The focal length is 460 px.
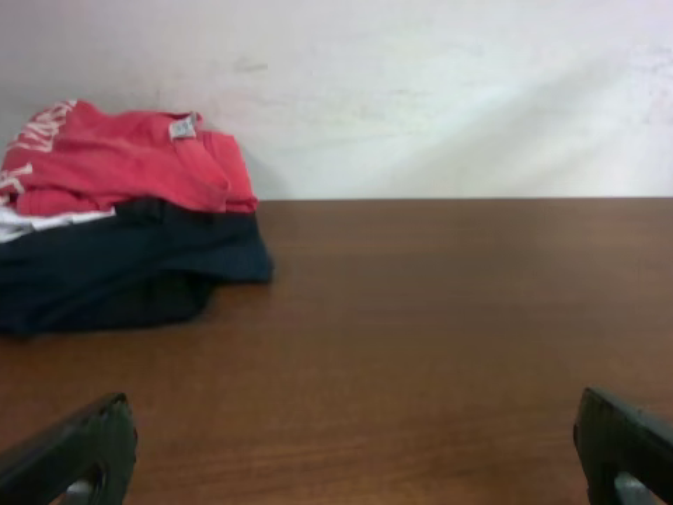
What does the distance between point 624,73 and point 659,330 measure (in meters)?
0.370

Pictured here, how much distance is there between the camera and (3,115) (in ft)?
1.804

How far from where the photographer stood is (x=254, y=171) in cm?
60.6

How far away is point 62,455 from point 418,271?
0.418 m

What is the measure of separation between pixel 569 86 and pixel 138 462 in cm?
62.7

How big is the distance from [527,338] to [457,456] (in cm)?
14.4

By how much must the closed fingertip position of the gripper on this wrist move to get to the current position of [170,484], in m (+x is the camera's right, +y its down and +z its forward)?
(-0.099, 0.100, 0.169)

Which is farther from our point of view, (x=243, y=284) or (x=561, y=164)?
(x=561, y=164)

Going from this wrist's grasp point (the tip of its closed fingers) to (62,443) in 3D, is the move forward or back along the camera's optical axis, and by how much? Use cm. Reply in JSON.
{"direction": "back", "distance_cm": 2.1}

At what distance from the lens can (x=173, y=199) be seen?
41.5 centimetres

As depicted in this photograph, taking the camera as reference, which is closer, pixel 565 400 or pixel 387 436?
pixel 387 436

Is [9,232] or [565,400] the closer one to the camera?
[565,400]

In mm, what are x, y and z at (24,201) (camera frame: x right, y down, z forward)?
(-260, -43, 390)

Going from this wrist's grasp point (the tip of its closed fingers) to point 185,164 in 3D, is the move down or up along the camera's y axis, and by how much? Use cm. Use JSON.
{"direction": "up", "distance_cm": 11.3}

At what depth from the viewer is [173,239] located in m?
0.393

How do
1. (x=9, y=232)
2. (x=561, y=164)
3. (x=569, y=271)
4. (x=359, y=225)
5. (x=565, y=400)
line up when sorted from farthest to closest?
(x=561, y=164), (x=359, y=225), (x=569, y=271), (x=9, y=232), (x=565, y=400)

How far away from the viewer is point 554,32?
1.798 ft

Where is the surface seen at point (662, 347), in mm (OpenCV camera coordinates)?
(279, 81, 373)

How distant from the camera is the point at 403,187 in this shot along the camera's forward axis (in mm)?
633

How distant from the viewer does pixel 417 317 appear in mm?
405

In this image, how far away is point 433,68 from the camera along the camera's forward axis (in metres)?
0.558

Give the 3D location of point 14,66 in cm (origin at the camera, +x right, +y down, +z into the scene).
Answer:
(-36.0, -20.8, 52.5)

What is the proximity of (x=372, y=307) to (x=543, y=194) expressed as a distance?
388mm

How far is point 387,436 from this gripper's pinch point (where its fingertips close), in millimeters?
219

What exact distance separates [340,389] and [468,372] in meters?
0.101

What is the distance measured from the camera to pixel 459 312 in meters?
0.412

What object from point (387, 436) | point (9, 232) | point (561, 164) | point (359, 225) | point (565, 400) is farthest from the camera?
point (561, 164)
